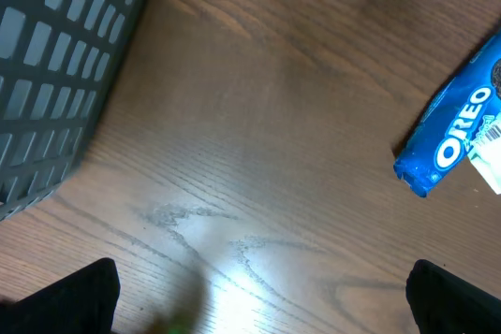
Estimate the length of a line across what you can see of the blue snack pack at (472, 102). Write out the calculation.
Physical span: about 5.4 cm
Edges: (449, 82), (493, 120)
Span in the image = sqrt((493 - 449)^2 + (120 - 82)^2) = 58 px
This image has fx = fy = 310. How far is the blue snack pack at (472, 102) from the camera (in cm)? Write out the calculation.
Depth = focal length * physical span / span in the image = 310 * 5.4 / 58 = 28.9 cm
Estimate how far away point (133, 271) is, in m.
0.354
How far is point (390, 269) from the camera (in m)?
0.348
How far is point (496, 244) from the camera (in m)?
0.341
